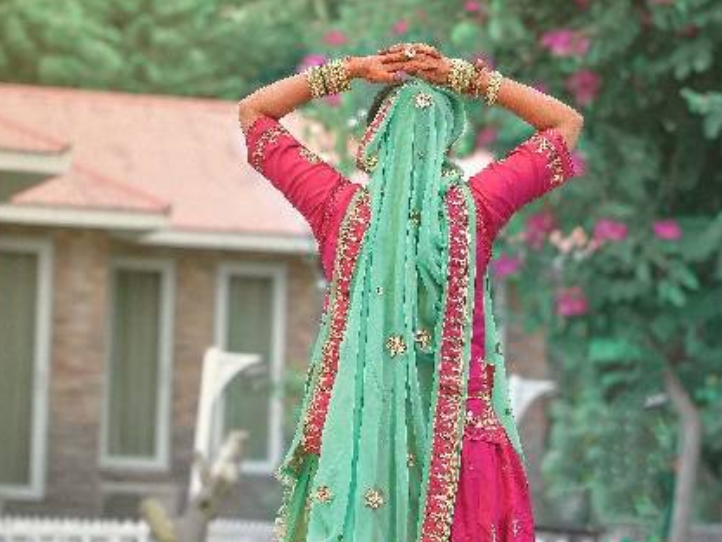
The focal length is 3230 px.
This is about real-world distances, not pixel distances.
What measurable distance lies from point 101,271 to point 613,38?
1.67 m

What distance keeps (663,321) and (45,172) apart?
1.91 metres

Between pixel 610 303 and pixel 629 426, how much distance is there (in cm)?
37

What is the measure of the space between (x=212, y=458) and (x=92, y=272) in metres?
0.64

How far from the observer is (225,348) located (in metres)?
9.33

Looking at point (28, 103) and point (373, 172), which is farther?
point (28, 103)

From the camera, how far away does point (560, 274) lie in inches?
381

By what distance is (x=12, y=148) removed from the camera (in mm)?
9092

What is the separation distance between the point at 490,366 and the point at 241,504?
178 inches

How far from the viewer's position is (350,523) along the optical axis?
15.5 ft

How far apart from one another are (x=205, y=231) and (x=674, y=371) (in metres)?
1.49

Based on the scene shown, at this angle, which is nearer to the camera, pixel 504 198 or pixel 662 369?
pixel 504 198

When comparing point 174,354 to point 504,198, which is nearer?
point 504,198

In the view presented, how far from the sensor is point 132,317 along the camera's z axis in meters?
9.37

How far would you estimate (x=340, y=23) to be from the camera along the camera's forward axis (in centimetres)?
944

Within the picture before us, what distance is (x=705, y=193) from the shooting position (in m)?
9.68

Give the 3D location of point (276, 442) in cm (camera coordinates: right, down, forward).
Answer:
(-25, 50, 937)

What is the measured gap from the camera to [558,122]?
16.7ft

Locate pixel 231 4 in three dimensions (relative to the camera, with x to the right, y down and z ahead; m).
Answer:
(-0.37, -0.77, 9.27)

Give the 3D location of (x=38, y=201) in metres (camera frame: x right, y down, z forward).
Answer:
(-0.92, -0.20, 9.24)

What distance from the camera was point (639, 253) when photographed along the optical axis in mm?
9666
